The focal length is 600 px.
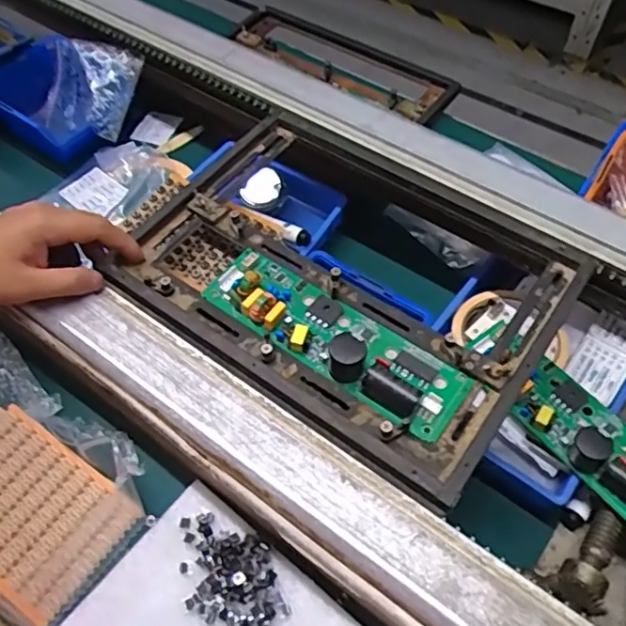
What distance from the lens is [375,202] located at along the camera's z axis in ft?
2.038

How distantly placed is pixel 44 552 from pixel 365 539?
212 millimetres

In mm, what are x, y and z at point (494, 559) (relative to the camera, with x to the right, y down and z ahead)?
(99, 135, 329)

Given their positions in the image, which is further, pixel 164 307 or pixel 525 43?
pixel 525 43

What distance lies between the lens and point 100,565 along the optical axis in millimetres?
385

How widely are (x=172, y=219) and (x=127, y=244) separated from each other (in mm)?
46

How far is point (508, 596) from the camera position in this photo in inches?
12.32

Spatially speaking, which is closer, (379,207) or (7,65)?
(379,207)

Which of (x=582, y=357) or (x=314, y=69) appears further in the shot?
(x=314, y=69)

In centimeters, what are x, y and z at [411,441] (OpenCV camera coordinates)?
(6.1, 8.0, 37.5)

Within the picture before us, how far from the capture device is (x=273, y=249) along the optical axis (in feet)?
1.541

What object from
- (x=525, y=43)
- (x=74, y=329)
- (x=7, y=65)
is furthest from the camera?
(x=525, y=43)

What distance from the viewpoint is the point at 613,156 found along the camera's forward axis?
0.532 metres

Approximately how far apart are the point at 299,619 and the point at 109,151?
536mm

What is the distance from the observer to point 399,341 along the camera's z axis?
413 mm

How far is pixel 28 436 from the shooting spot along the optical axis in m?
0.422

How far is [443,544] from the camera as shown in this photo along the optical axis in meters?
0.328

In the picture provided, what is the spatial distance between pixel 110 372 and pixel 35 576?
0.135 m

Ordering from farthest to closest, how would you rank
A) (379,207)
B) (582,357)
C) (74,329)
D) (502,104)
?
(502,104) → (379,207) → (582,357) → (74,329)

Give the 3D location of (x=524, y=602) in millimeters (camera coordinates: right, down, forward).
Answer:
(109, 150, 312)

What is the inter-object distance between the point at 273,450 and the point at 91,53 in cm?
54.5

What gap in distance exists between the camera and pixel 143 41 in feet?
2.059

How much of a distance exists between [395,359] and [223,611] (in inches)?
7.42
